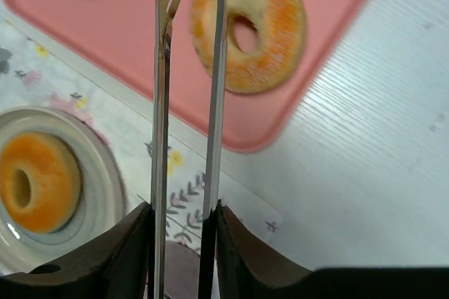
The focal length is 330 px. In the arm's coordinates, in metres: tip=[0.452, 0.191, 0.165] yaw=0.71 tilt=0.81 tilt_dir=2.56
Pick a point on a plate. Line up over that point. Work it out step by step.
Plate: pixel (20, 249)
Going straight down, the gripper lands at: (236, 174)
Gap right in the image ~ -0.241 m
Gap up in the image ~ -0.093 m
Image right, in the arm's axes = (cos(yaw), sin(yaw)) = (cos(0.71), sin(0.71)) = (0.758, 0.652)
Image up, in the arm's axes = (-sin(yaw), cos(yaw)) = (-0.652, 0.758)
Move = gap right * image right + gap up * image up = -0.241 * (0.758, 0.652) + (-0.093) * (-0.652, 0.758) = (-0.122, -0.228) m
Goal = tip + move = (0.452, 0.191) + (-0.122, -0.228) = (0.330, -0.037) m
Distance to move = sqrt((-0.122)**2 + (-0.228)**2) = 0.259 m
Lined up before moving (within 0.02 m)? 0.259 >= 0.02, so no
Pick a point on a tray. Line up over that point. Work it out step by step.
Tray: pixel (100, 13)
Going straight down, the gripper lands at: (236, 174)
Gap right in the image ~ -0.127 m
Gap up in the image ~ 0.145 m
Image right, in the arm's axes = (cos(yaw), sin(yaw)) = (cos(0.71), sin(0.71)) = (0.758, 0.652)
Image up, in the arm's axes = (-sin(yaw), cos(yaw)) = (-0.652, 0.758)
Move = gap right * image right + gap up * image up = -0.127 * (0.758, 0.652) + 0.145 * (-0.652, 0.758) = (-0.191, 0.027) m
Goal = tip + move = (0.452, 0.191) + (-0.191, 0.027) = (0.261, 0.218) m
Distance to move = sqrt((-0.191)**2 + 0.027**2) = 0.193 m
Lined up before moving (within 0.02 m)? 0.193 >= 0.02, so no
